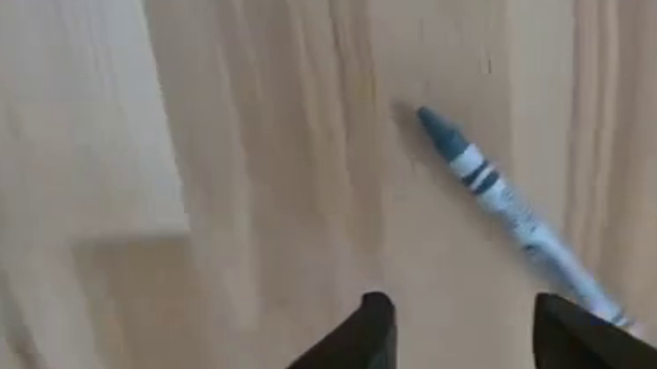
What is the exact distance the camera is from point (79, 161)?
15.7cm

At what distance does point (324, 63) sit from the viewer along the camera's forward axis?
147mm

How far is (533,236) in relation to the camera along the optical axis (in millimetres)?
153

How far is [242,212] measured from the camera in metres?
0.157

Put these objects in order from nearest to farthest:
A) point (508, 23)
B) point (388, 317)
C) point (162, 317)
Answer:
point (388, 317) < point (508, 23) < point (162, 317)

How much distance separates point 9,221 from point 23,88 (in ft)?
0.116

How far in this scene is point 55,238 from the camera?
0.533 ft

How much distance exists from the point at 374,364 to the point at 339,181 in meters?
0.084

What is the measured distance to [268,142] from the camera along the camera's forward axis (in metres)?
0.152

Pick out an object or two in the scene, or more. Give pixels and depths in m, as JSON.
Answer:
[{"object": "grey crayon", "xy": [522, 221], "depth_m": 0.153}]

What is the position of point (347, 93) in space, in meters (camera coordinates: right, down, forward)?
(0.005, -0.023, 0.148)

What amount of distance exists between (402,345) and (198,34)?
0.101m

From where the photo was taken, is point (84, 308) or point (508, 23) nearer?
point (508, 23)

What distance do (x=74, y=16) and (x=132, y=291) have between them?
0.072 meters

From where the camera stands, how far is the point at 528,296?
158mm

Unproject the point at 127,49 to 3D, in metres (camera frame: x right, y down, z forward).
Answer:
(-0.048, -0.033, 0.149)

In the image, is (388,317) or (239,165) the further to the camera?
(239,165)

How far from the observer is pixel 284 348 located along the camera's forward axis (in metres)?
0.167
